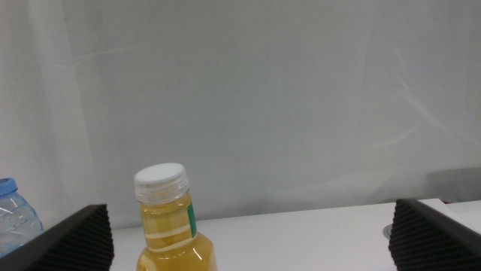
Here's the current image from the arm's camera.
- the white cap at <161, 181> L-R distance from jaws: left by 6.2 cm
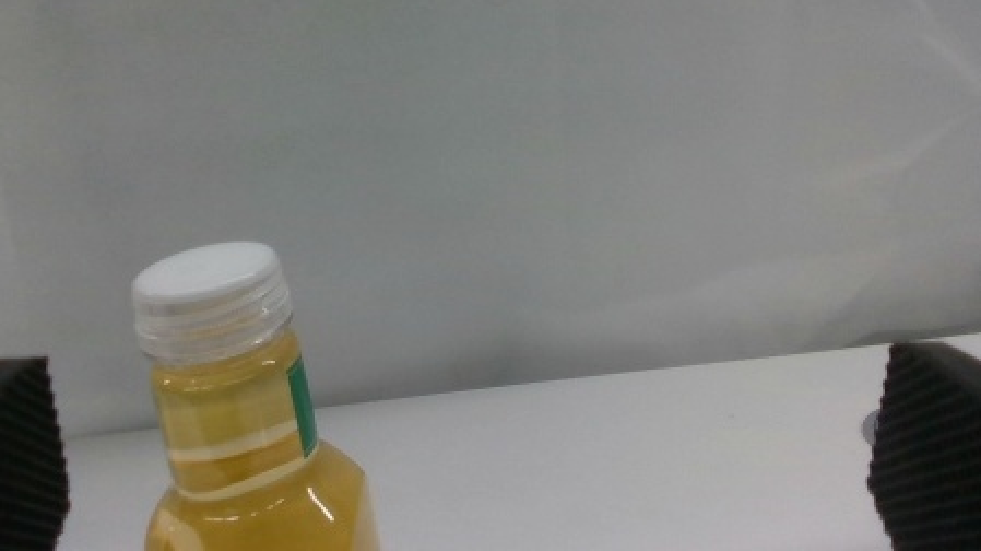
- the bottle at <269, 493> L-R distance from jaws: left by 4.7 cm
